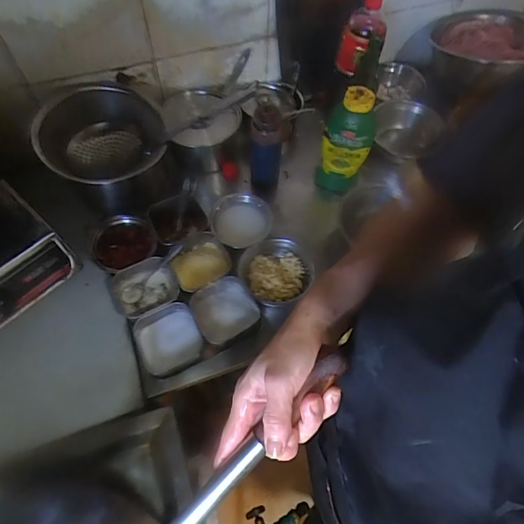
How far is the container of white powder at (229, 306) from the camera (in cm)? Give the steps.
Opposite edges: (197, 326), (249, 294)
Actual span ≈ 11.1 cm
Span in the image = √((249 - 197)² + (326 - 294)²) = 61 px
Focal length ≈ 400 px
Depth = focal length · actual span / span in the image = 400 · 11.1 / 61 = 72.8 cm
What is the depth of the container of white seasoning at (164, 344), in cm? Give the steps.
Opposite edges: (139, 354), (197, 327)
Actual span ≈ 11.3 cm
Span in the image = √((197 - 139)² + (354 - 327)²) = 64 px
Depth = focal length · actual span / span in the image = 400 · 11.3 / 64 = 70.6 cm
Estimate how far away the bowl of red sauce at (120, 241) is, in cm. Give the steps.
Opposite edges: (91, 256), (152, 227)
Actual span ≈ 13.2 cm
Span in the image = √((152 - 91)² + (256 - 227)²) = 68 px
Depth = focal length · actual span / span in the image = 400 · 13.2 / 68 = 77.6 cm
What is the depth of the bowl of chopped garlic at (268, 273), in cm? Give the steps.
Opposite edges: (237, 270), (314, 270)
Actual span ≈ 14.9 cm
Span in the image = 314 - 237 = 77 px
Depth = focal length · actual span / span in the image = 400 · 14.9 / 77 = 77.4 cm
